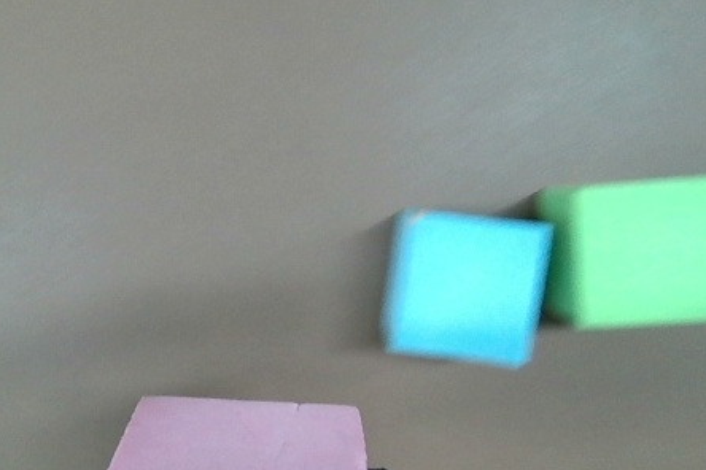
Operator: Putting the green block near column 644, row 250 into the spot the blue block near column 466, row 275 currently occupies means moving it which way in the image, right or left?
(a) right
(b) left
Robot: b
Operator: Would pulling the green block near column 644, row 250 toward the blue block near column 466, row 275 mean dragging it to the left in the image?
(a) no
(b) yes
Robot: b
